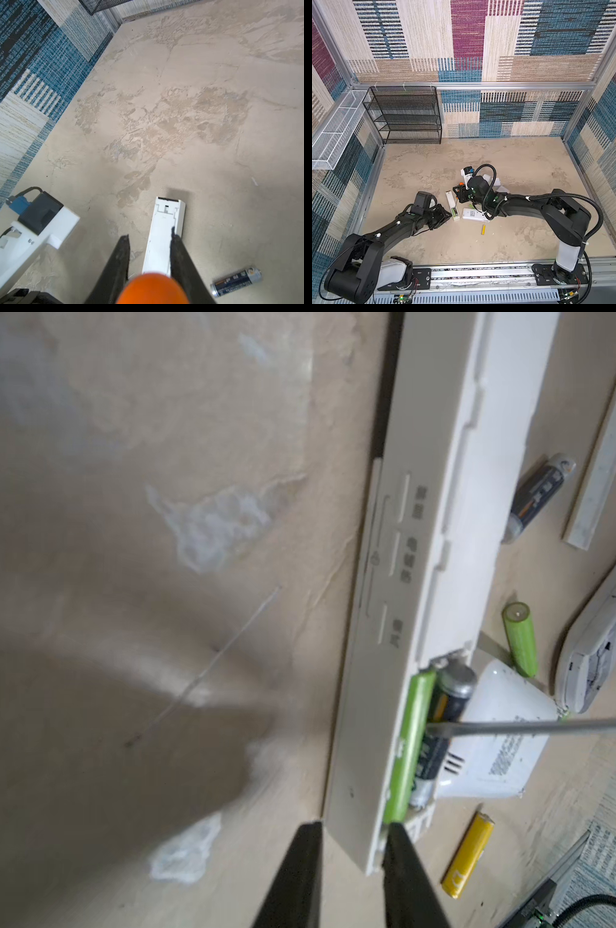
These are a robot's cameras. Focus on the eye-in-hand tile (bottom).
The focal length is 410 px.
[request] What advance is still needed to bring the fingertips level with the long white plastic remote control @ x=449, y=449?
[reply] 2.1cm
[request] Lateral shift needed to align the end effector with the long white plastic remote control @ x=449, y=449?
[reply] 1.9cm right
